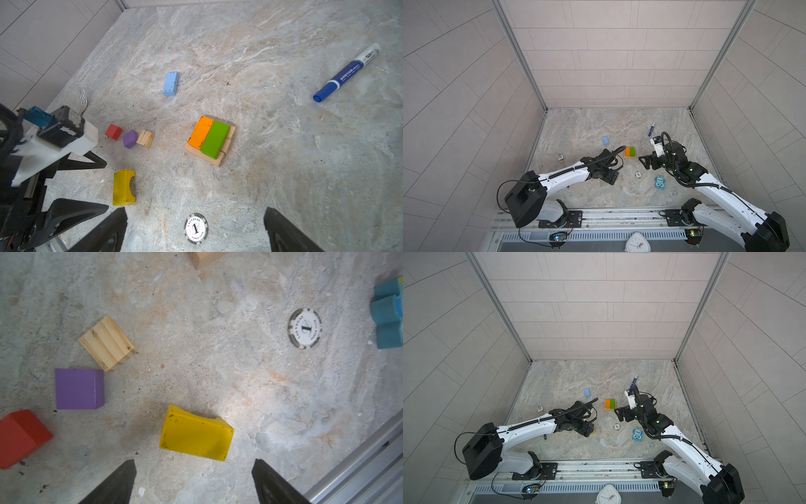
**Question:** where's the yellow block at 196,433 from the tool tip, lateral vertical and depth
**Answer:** Right 0.3cm, up 0.4cm and forward 2.5cm.

